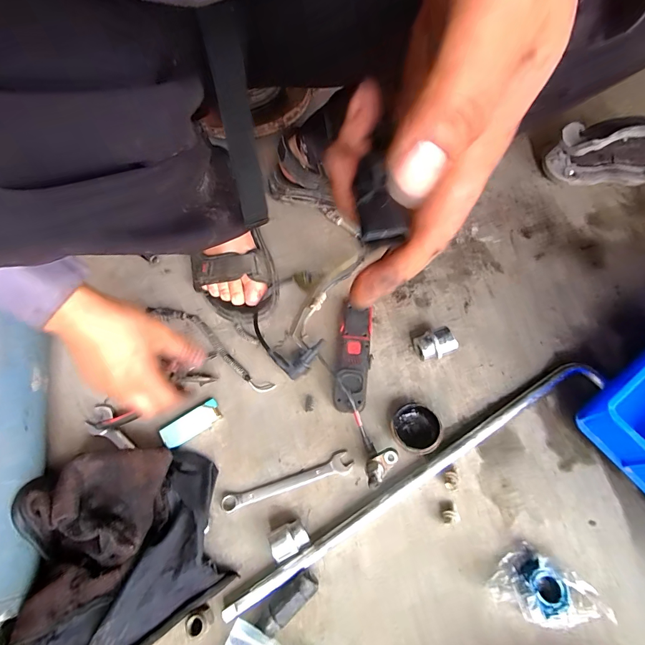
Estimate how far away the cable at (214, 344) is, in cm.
49.9
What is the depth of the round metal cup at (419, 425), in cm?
42.8
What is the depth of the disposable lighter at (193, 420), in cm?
44.9
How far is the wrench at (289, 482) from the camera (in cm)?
41.8
